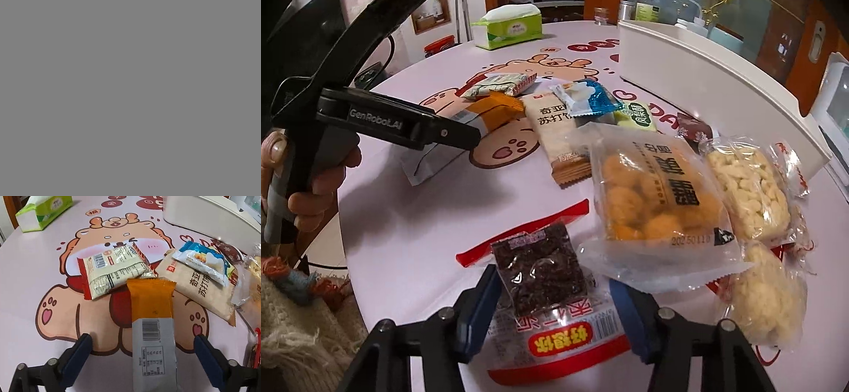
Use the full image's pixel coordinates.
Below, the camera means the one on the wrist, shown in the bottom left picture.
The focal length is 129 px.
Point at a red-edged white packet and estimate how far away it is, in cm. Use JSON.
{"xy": [113, 268], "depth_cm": 13.6}
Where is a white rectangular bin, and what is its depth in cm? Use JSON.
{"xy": [205, 212], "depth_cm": 18.1}
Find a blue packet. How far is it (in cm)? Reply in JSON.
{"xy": [202, 260], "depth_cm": 13.7}
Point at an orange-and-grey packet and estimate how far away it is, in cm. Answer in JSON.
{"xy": [153, 329], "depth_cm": 10.7}
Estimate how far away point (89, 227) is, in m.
0.197
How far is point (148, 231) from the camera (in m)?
0.206
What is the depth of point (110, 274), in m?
0.132
